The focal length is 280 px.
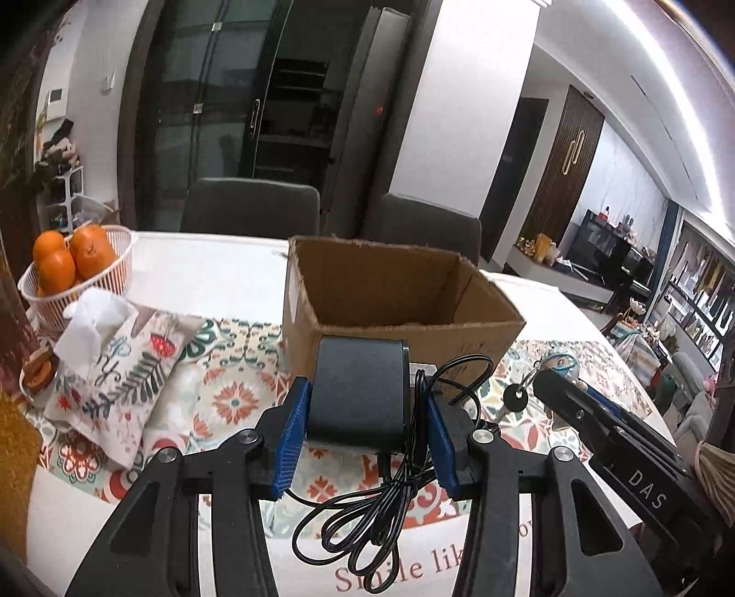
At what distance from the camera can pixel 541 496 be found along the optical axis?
58 mm

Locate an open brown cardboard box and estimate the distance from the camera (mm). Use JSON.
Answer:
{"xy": [395, 297], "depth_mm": 385}

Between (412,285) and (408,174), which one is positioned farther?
(408,174)

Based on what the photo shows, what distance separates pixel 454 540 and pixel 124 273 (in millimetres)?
585

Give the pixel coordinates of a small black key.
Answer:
(514, 395)

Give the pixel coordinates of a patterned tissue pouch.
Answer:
(109,368)

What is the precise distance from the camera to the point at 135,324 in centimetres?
24.0

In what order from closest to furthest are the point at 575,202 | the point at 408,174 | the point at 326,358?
the point at 326,358
the point at 408,174
the point at 575,202

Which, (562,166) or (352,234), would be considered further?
(562,166)

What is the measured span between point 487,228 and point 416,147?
7.349ft

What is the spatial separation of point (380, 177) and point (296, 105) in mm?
2151

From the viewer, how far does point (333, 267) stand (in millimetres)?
325

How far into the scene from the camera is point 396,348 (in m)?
0.122

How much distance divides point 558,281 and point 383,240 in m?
2.519

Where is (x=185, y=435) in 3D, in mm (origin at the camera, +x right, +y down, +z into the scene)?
(-185, 127, 230)

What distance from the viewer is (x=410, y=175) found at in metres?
1.333

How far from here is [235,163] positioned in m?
1.241

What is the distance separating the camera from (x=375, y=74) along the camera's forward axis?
3.716ft

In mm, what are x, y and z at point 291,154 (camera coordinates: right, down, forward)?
(-815, -1775, 2751)

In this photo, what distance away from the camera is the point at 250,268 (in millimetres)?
500

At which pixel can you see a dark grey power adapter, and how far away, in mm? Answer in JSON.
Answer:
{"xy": [360, 386], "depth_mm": 111}
